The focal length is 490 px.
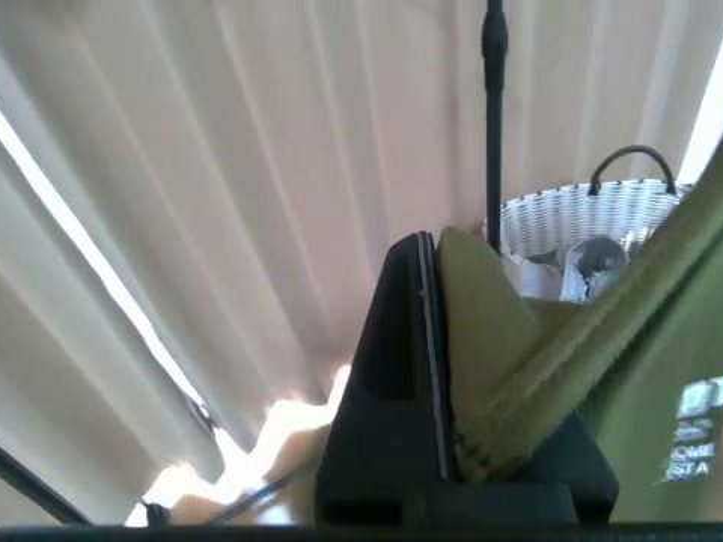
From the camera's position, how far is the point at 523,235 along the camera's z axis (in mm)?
936

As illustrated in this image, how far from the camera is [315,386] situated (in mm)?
1055

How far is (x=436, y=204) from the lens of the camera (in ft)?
3.12

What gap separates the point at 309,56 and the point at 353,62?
0.08 meters

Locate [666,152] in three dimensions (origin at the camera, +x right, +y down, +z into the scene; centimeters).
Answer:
(78.2, -30.4, 120.0)

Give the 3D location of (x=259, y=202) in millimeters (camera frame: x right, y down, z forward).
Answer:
(-157, -107, 780)

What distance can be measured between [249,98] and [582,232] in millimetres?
659

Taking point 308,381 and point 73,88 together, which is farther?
point 308,381

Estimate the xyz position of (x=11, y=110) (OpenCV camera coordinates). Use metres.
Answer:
(-0.369, -0.170, 0.544)

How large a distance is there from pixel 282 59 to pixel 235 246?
0.938 ft

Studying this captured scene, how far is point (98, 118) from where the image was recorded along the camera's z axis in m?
0.63

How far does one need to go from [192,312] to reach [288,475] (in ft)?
1.43

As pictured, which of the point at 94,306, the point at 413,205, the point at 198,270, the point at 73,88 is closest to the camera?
the point at 73,88

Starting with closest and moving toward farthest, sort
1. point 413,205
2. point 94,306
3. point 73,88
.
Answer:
point 73,88, point 94,306, point 413,205

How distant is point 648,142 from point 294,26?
0.93 metres

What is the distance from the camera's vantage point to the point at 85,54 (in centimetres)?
59.0

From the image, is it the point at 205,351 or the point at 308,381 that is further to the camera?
the point at 308,381

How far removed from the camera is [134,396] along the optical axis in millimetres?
854

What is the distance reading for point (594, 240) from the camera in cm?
65.8

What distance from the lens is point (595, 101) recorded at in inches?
38.53

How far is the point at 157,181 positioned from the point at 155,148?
0.170 feet

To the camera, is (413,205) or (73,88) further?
(413,205)

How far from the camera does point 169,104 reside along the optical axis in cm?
63.0
